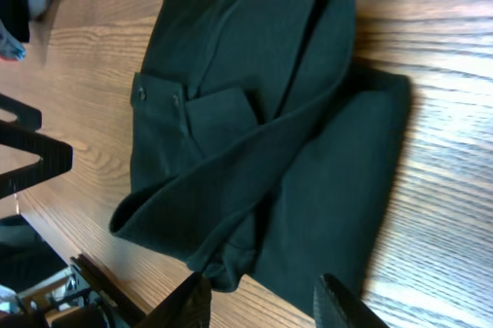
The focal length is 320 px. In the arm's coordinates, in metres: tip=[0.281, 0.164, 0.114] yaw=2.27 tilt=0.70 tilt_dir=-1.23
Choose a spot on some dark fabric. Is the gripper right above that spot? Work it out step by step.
Dark fabric: at (219, 200)
Going straight down, the gripper lands at: (374, 212)
Offset right in the picture ≈ -0.075 m
Offset up in the picture ≈ 0.001 m
Picture right, in the arm's axes = (cos(yaw), sin(yaw)) = (cos(2.27), sin(2.27)) = (-0.644, 0.765)
Picture up, in the arm's axes = (-sin(yaw), cos(yaw)) = (-0.765, -0.644)
Move = offset right × picture right + offset up × picture up = -0.075 × (-0.644, 0.765) + 0.001 × (-0.765, -0.644) = (0.048, -0.058) m
Goal = tip + move = (0.281, 0.164) + (0.048, -0.058) = (0.329, 0.106) m
Length of the move = √(0.048² + (-0.058)²) = 0.075 m
Lined up (within 0.02 m)? 0.075 ≥ 0.02, so no
